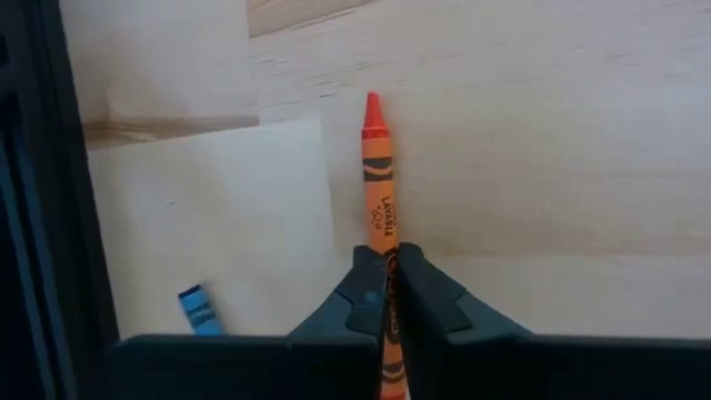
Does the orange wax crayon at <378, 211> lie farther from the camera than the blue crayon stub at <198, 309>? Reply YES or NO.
NO
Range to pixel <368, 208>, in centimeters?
~10.0cm
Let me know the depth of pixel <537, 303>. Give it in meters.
~0.098m
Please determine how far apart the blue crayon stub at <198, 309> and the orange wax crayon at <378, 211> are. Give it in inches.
~3.2in
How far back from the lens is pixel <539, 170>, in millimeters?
~92mm
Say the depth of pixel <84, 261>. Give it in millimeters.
~140mm
